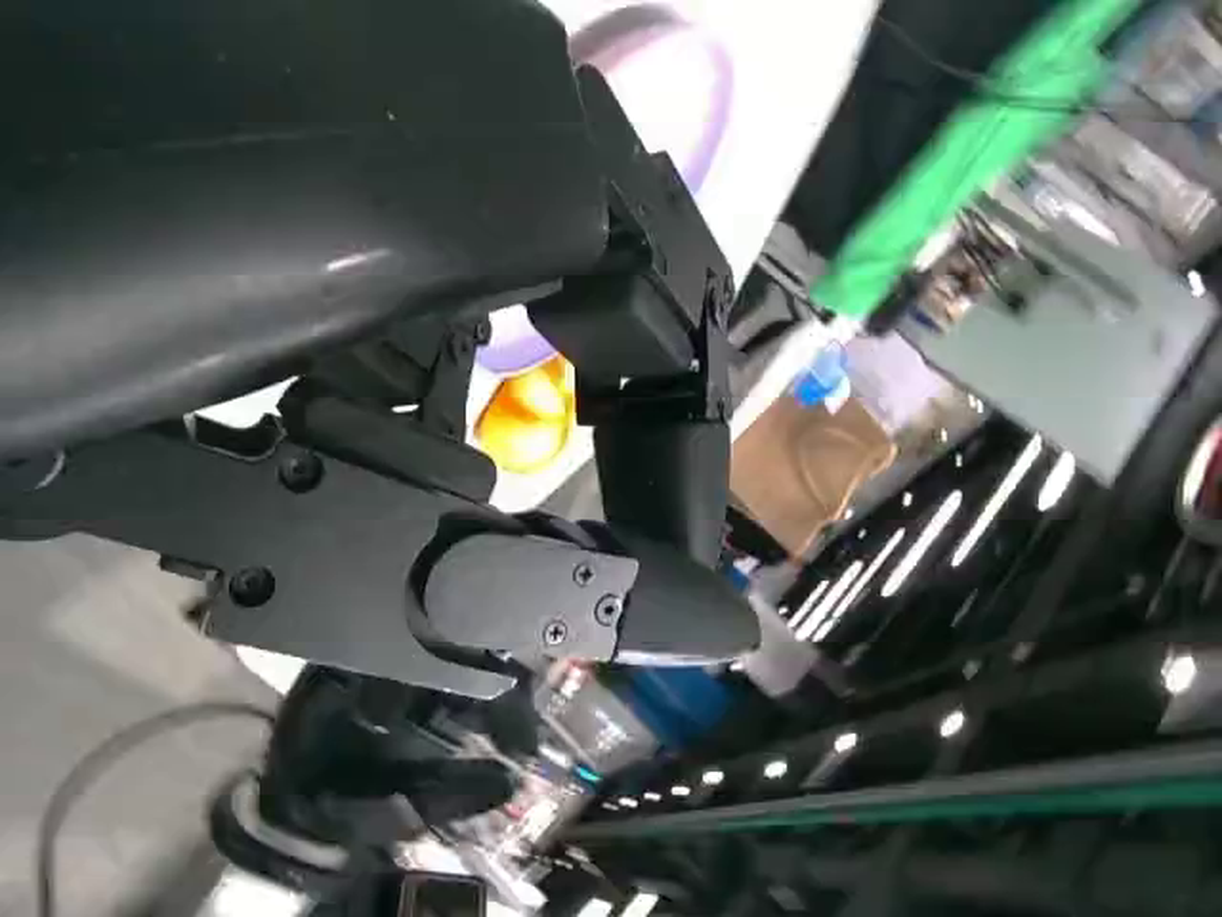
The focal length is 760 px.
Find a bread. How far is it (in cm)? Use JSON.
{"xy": [527, 411], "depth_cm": 49.3}
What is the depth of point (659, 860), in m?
5.21
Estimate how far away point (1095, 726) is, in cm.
312.6
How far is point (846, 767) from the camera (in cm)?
447.3
